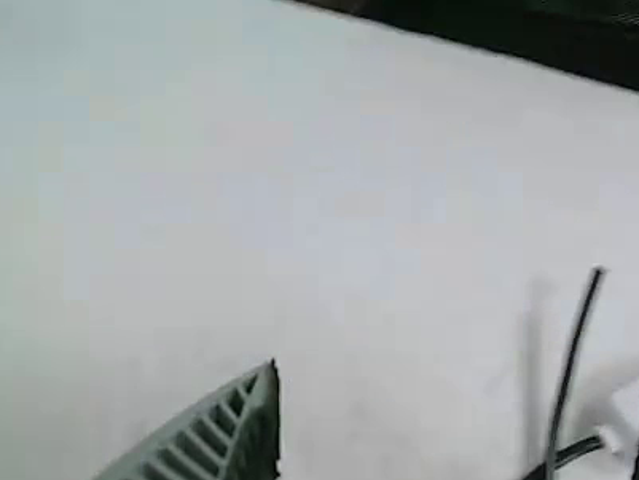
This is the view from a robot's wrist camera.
- So is the spot at (635, 370) further from the camera than 20 centimetres, would you say?
- yes
- So is the spot at (198, 369) further from the camera than 10 centimetres, would you say?
- yes
- So is the spot at (556, 476) further from the camera than 20 centimetres, would you say?
- yes
- So is the spot at (499, 228) further from the camera than 66 centimetres, would you say?
- no
- So is the spot at (451, 286) further from the camera than 20 centimetres, would you say?
- yes
- So is the spot at (289, 219) further from the camera than 17 centimetres, would you say?
- yes
- What's the depth to the spot at (352, 281)?
- It's roughly 34.8 centimetres from the lens.
